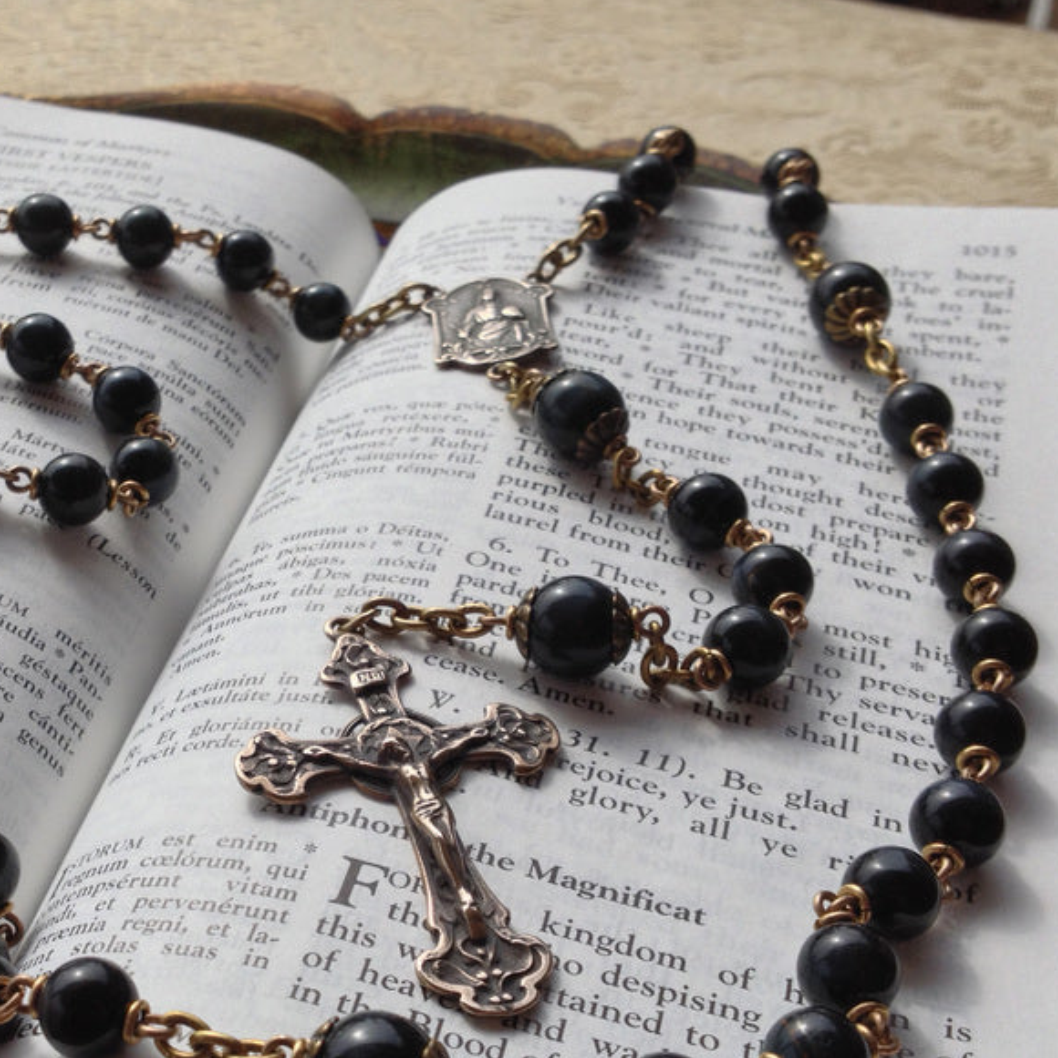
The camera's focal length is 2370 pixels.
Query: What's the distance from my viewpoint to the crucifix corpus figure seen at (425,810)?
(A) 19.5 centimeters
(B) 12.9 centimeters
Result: A
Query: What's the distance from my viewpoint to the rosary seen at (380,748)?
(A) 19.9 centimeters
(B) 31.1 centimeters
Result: A
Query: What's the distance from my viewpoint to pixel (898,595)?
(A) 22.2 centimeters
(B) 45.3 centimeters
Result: A
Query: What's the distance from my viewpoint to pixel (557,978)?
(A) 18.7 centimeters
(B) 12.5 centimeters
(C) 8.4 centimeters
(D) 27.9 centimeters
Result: A
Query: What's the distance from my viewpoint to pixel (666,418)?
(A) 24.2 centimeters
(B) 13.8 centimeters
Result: A
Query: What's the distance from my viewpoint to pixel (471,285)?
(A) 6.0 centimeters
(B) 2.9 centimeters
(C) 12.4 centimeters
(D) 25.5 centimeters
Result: D
